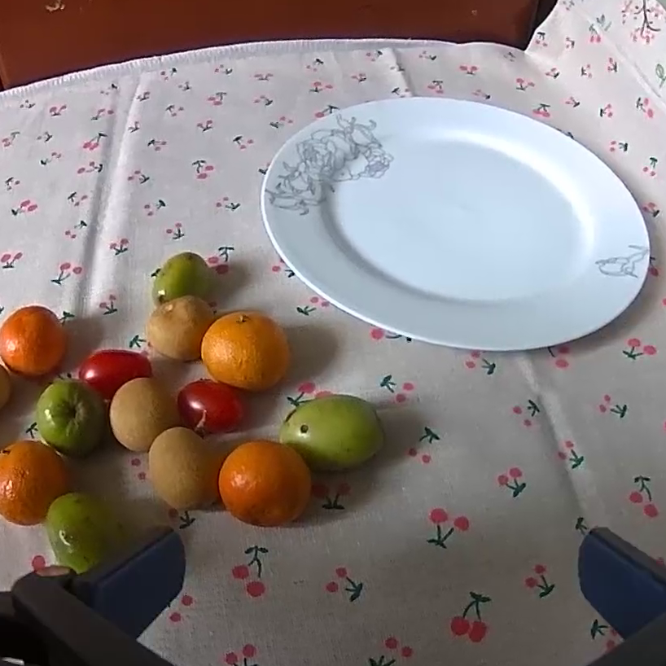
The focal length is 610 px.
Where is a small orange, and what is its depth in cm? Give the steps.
Location: (265, 481)
Edge pixels: (218, 483), (311, 483)
Size in pixels = 311 - 218 = 93 px
Actual size ~ 3.1 cm
Depth = focal length * actual size / size in pixels = 610 * 3.1 / 93 = 20.3 cm
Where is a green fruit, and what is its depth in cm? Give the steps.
Location: (337, 433)
Edge pixels: (319, 398), (343, 469)
Size in pixels = sqrt((343 - 319)**2 + (469 - 398)**2) = 75 px
Actual size ~ 2.7 cm
Depth = focal length * actual size / size in pixels = 610 * 2.7 / 75 = 22.0 cm
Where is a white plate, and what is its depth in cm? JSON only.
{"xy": [454, 224], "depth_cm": 30.4}
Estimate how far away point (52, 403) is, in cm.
20.1
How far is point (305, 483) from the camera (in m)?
0.202
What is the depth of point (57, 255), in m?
0.279
